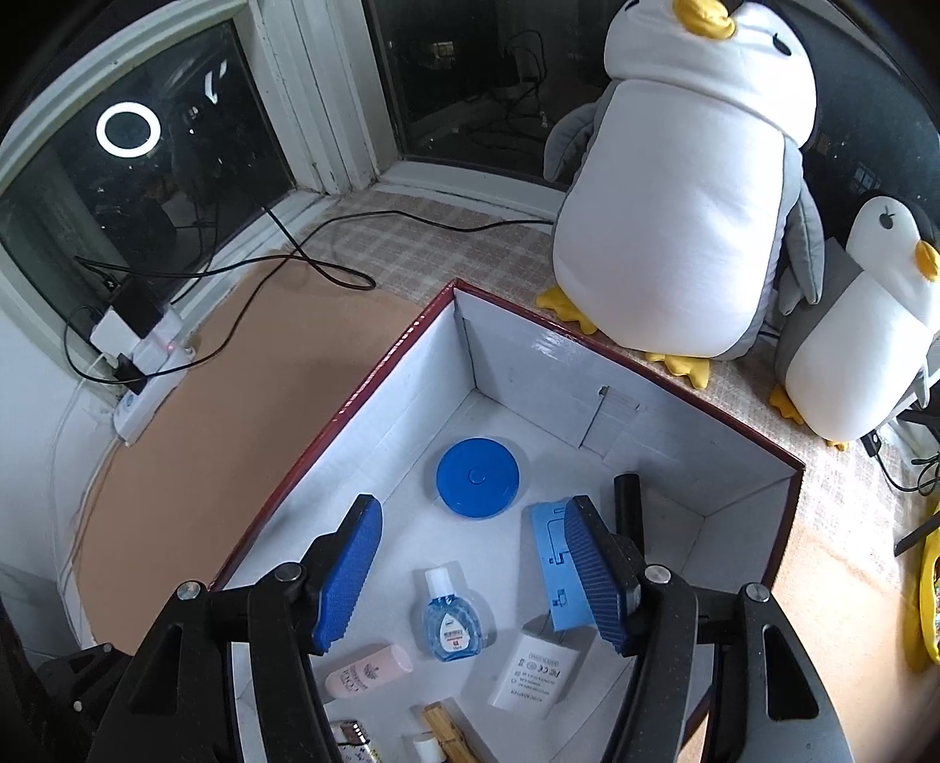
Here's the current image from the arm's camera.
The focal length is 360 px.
Can you tell me if the blue disc is too wide for a gripper that opens to 10 centimetres?
no

Hey, how would you shift the box @ 481,367 so it ends up where the blue disc @ 477,475 is? Use the camera's left/right, up/down and forward/back. Report lengths in cm.
left: 0.2, then down: 6.6, then back: 1.0

